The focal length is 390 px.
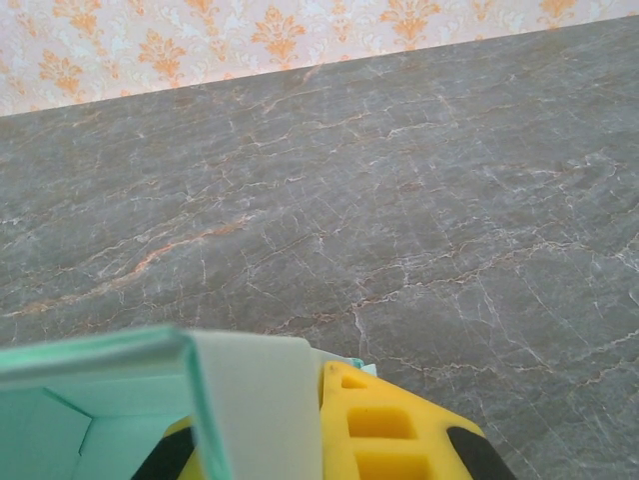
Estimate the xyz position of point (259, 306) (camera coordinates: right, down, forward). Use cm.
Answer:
(-3.8, 4.1, 23.2)

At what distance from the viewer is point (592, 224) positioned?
0.226m

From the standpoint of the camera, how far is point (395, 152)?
306 mm

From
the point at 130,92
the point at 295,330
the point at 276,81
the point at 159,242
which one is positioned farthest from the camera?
the point at 130,92

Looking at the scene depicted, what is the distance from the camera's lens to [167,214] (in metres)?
0.309

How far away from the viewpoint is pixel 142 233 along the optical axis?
0.978ft

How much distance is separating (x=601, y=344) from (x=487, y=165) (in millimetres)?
140

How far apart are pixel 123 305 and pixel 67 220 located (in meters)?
0.131

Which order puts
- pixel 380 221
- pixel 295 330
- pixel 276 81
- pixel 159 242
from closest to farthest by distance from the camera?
1. pixel 295 330
2. pixel 380 221
3. pixel 159 242
4. pixel 276 81

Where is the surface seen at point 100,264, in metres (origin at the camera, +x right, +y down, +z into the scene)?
(-0.163, 0.020, 0.284)

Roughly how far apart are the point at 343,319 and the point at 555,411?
10.5 cm

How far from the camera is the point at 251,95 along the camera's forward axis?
16.57 inches

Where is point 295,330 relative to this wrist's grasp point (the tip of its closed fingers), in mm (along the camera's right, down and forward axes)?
(-16, 17, 123)

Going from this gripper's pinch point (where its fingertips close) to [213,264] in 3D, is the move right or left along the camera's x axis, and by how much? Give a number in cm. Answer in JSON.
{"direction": "left", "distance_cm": 7.5}

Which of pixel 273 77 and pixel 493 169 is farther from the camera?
pixel 273 77

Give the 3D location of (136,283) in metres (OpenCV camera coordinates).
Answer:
(-0.127, 0.032, 0.263)

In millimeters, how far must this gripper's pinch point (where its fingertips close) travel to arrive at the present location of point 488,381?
119

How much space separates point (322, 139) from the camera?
1.108ft

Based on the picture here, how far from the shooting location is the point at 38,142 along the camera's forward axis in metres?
0.445

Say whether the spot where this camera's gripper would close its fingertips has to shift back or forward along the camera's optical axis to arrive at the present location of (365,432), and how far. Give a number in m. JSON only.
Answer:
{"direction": "back", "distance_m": 0.021}

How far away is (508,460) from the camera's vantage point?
0.515 feet

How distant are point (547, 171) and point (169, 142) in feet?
1.091

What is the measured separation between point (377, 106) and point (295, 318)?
22.3 centimetres

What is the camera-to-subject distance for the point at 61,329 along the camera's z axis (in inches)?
9.79

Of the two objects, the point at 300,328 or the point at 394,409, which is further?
the point at 300,328

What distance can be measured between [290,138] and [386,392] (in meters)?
0.300

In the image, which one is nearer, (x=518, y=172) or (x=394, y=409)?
(x=394, y=409)
